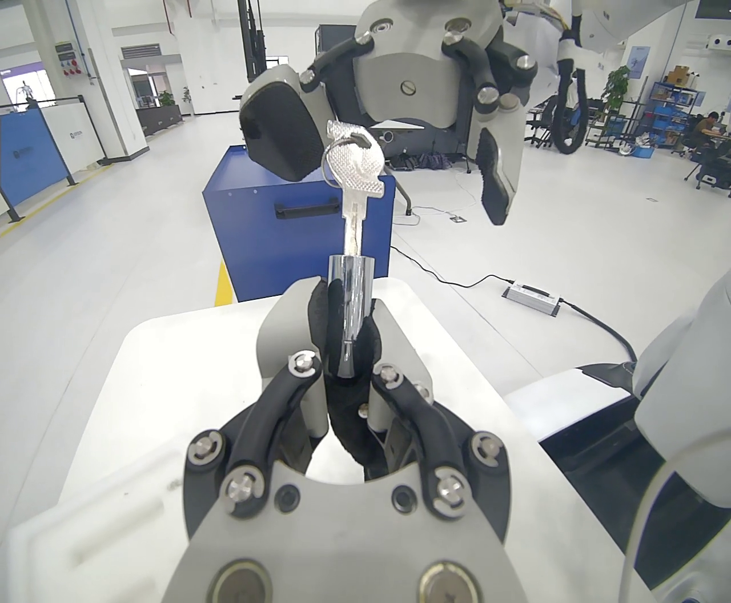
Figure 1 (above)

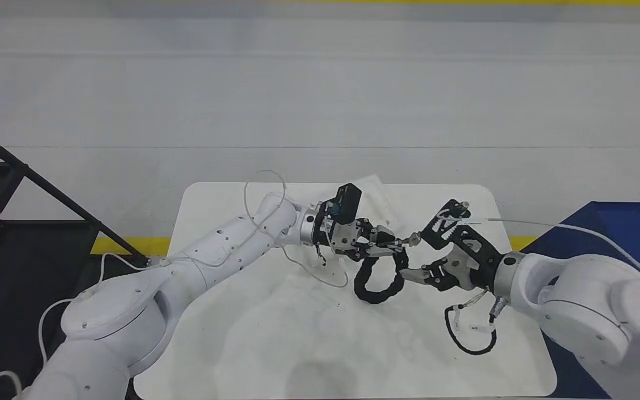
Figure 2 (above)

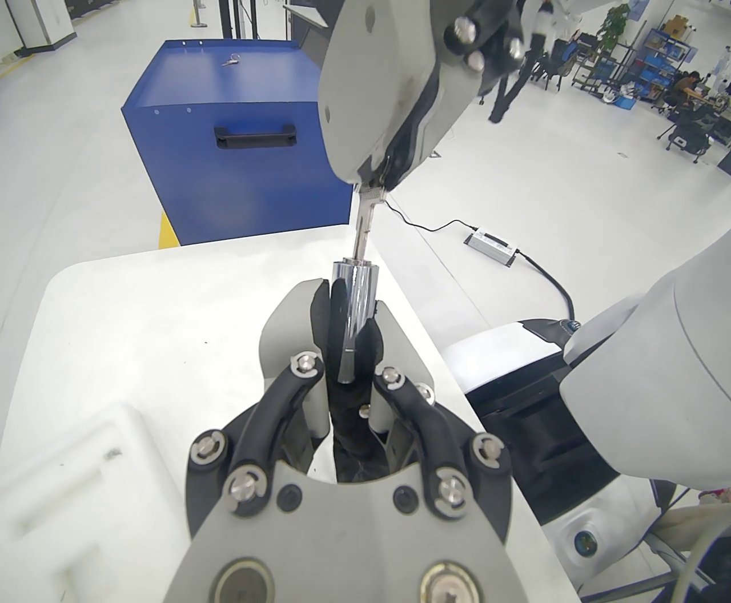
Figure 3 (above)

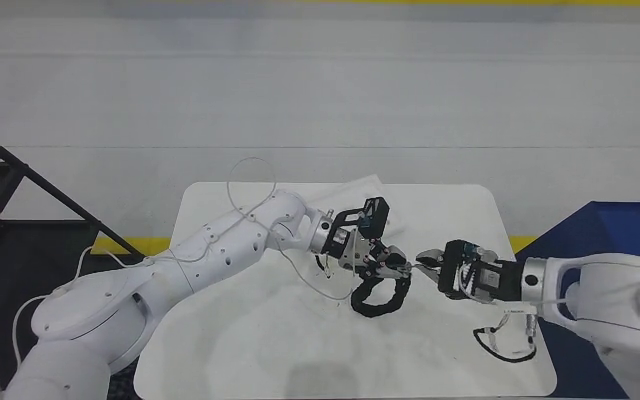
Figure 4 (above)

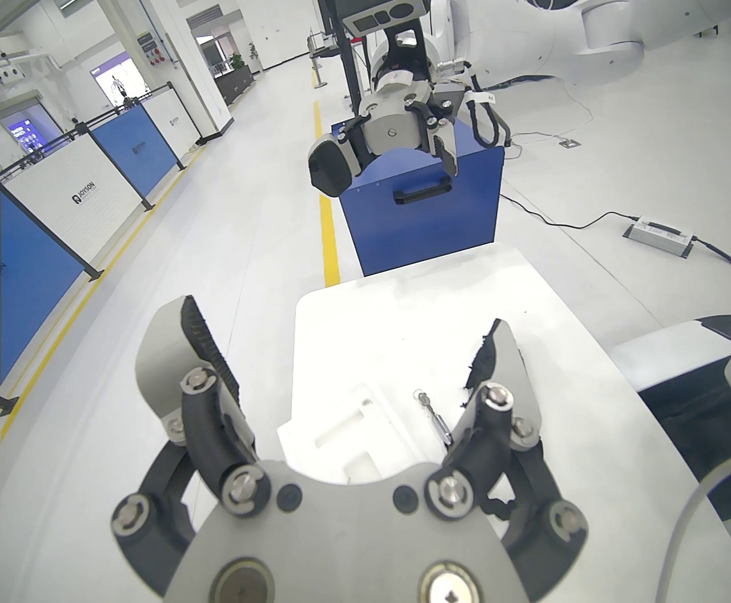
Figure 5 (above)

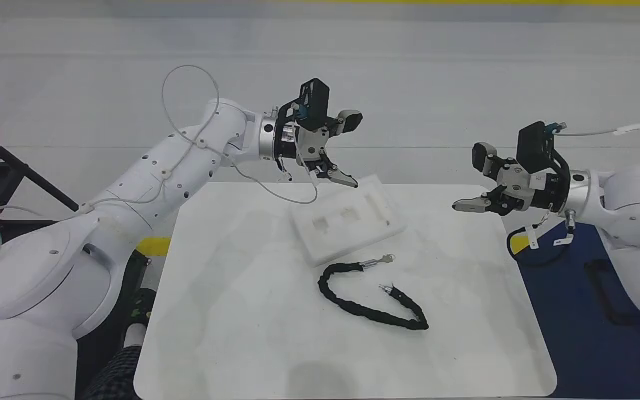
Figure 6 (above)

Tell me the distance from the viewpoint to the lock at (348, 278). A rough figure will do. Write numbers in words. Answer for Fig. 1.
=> Twelve centimetres.
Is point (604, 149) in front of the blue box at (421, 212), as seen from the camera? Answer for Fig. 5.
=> No.
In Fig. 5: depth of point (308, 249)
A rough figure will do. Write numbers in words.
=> Two hundred one centimetres.
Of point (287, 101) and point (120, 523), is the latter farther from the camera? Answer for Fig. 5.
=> No.
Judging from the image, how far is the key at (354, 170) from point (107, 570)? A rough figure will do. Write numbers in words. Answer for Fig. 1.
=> Forty centimetres.
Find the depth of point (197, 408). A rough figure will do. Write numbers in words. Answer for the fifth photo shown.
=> Eight centimetres.
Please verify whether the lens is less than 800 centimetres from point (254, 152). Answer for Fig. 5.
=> Yes.
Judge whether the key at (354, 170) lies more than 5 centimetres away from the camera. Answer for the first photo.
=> Yes.
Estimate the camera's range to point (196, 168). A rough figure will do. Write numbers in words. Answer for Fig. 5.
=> Four hundred thirty-eight centimetres.
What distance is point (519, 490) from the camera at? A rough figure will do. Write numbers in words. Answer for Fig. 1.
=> Thirty centimetres.
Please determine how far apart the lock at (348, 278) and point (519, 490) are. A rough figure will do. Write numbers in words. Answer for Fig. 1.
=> Thirty-five centimetres.
